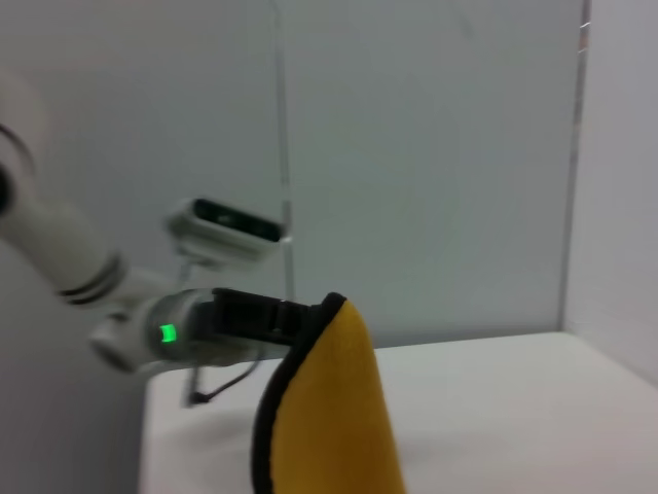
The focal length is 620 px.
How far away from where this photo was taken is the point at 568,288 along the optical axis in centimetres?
87.3

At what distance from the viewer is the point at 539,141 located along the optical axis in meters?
0.82

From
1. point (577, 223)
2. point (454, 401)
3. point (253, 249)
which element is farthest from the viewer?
point (577, 223)

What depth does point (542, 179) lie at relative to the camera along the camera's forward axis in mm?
834

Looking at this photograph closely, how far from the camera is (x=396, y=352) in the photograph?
809 mm

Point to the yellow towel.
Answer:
(329, 422)

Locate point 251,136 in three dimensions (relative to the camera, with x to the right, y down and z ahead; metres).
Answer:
(-0.099, -0.132, 0.733)

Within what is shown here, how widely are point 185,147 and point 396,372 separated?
1.198 feet

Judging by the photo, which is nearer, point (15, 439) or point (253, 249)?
point (253, 249)

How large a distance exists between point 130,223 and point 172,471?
0.30 m

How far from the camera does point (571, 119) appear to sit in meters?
0.82

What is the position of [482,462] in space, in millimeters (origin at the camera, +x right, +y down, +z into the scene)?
(138, 200, 588)

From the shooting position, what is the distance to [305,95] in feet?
2.40

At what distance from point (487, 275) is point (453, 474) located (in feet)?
1.16

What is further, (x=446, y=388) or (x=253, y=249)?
(x=446, y=388)

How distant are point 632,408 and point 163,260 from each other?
56.0 centimetres

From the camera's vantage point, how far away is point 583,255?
0.83 meters

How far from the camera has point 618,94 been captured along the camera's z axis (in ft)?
2.42
